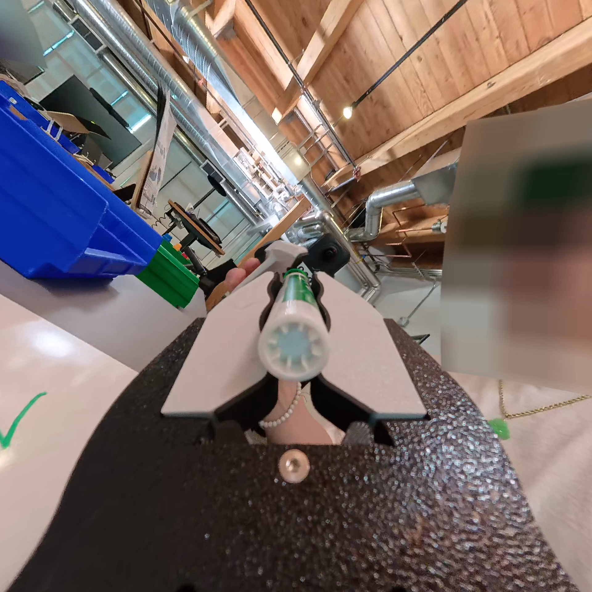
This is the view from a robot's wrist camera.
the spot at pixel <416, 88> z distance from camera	244.4 centimetres
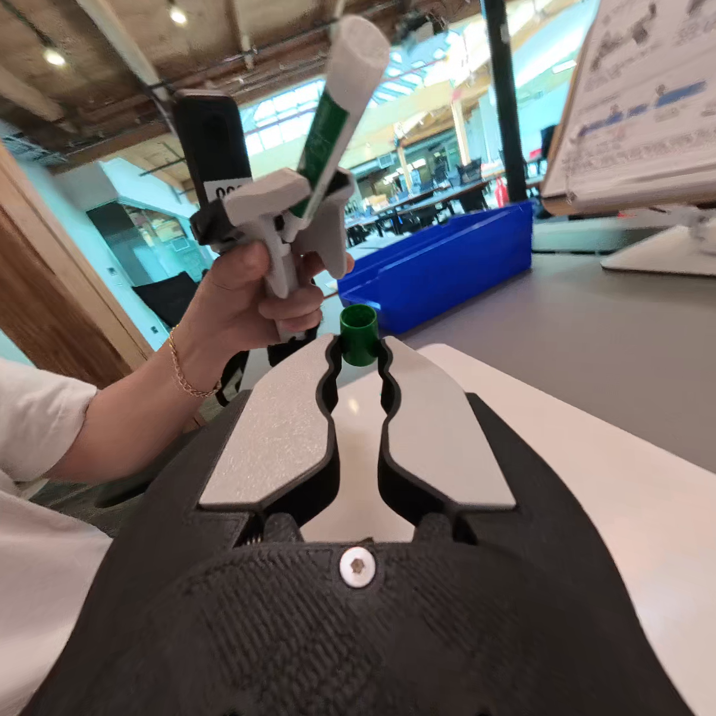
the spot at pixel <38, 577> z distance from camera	22.1 centimetres
